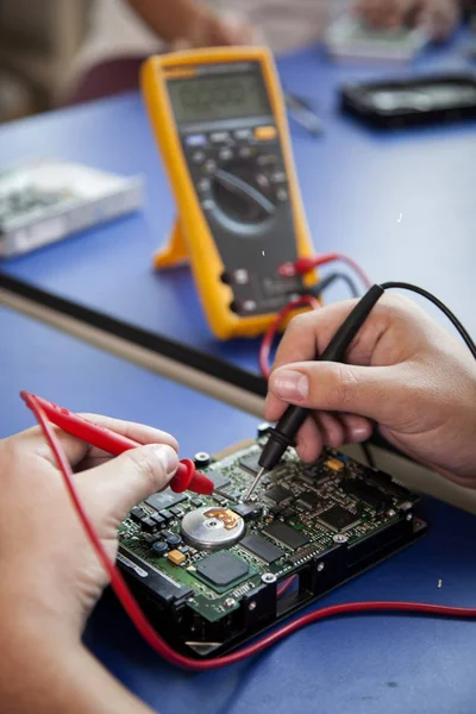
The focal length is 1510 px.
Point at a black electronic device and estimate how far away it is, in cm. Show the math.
Location: (258, 544)
Edges: (132, 587), (413, 494)
Size in the image = √((413 - 132)² + (587 - 494)²) = 296 px
Physical size ≈ 12.7 cm
Distance from the camera = focal length · physical size / size in the image = 1510 · 12.7 / 296 = 64.8 cm
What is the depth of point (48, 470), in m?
0.618
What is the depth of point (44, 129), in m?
1.190
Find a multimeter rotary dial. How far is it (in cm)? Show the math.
Location: (244, 192)
Edges: (215, 171), (273, 214)
Size in the image = √((273 - 215)² + (214 - 171)²) = 72 px
Physical size ≈ 4.2 cm
Distance from the camera = focal length · physical size / size in the image = 1510 · 4.2 / 72 = 88.1 cm
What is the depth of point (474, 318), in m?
0.842
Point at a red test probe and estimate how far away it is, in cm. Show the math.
Location: (119, 444)
Edges: (22, 396), (212, 492)
Size in the image = √((212 - 22)² + (492 - 396)²) = 213 px
Physical size ≈ 9.0 cm
Distance from the camera = focal length · physical size / size in the image = 1510 · 9.0 / 213 = 63.8 cm
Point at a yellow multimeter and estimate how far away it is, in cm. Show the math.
Location: (230, 181)
Edges: (206, 50), (256, 333)
Size in the image = √((256 - 206)² + (333 - 50)²) = 287 px
Physical size ≈ 16.8 cm
Distance from the camera = focal length · physical size / size in the image = 1510 · 16.8 / 287 = 88.4 cm
